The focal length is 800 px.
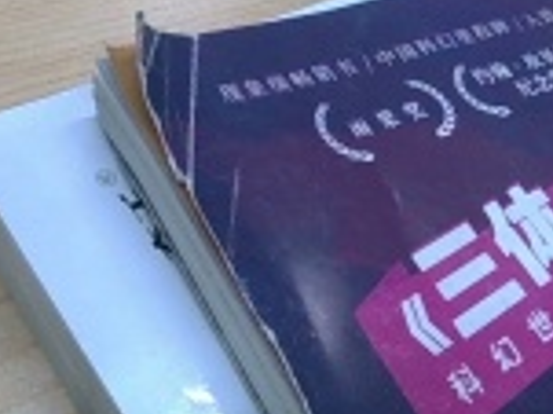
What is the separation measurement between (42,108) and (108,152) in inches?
0.62

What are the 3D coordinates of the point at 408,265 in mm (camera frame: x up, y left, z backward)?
(-10, -21, -132)

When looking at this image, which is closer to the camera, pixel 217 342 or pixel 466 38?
pixel 217 342

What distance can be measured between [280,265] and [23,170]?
0.048 metres

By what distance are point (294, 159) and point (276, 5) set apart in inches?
3.19

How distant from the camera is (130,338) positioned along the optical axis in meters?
0.121

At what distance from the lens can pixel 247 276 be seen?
11.9 centimetres

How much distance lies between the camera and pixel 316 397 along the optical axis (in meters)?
0.112

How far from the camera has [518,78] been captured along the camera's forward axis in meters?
0.168

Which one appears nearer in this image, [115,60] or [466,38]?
[115,60]

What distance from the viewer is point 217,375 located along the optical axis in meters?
0.121

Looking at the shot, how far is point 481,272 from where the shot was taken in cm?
13.5

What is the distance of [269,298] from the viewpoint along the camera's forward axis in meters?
0.118

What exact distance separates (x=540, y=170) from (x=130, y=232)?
7.6 centimetres

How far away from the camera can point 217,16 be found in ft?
0.650

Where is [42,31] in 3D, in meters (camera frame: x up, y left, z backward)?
(0.041, 0.055, -0.182)

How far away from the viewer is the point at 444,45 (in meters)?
0.168

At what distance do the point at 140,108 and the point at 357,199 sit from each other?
0.129 ft

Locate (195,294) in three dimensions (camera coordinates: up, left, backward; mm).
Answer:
(-14, 13, -128)

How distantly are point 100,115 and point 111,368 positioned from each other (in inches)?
1.92
